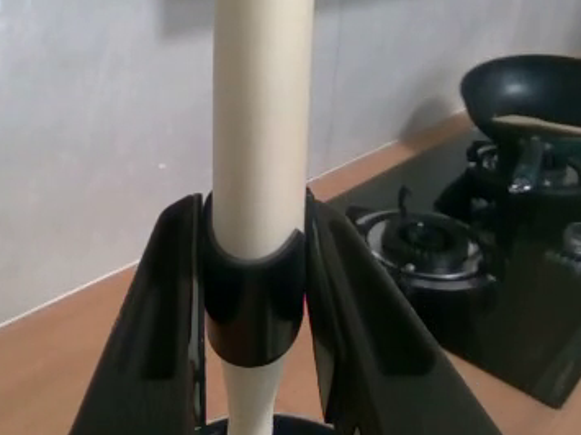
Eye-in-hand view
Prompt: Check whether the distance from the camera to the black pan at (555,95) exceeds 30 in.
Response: Yes.

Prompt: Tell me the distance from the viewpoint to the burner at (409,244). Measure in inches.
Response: 28.6 in.

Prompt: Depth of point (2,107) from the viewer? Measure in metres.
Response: 0.519 m.

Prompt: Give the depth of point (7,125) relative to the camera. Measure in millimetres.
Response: 529 mm.

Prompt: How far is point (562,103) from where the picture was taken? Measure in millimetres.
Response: 1086 mm.

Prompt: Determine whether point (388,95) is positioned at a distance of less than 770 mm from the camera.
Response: No.

